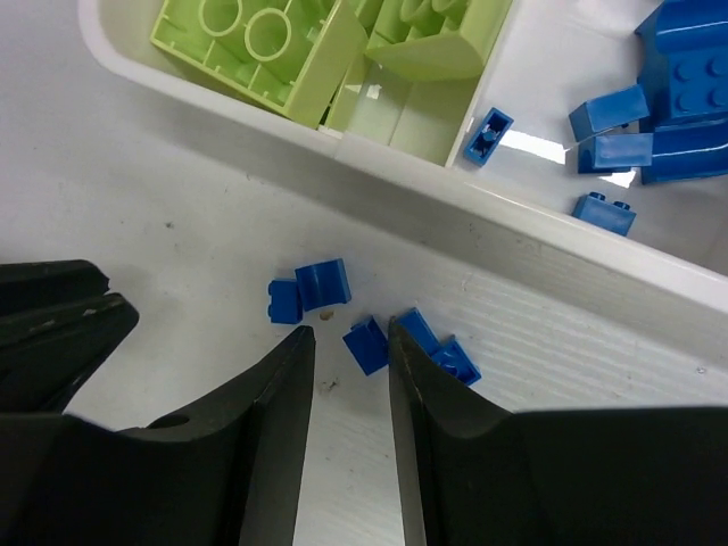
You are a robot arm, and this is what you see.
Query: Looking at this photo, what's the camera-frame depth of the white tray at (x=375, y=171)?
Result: 9.6 cm
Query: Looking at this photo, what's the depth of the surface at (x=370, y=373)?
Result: 15.3 cm
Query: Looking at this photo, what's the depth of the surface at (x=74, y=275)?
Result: 13.0 cm
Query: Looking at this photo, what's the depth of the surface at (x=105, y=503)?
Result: 3.8 cm
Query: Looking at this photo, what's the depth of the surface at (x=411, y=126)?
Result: 15.0 cm
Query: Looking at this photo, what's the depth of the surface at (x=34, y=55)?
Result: 17.4 cm
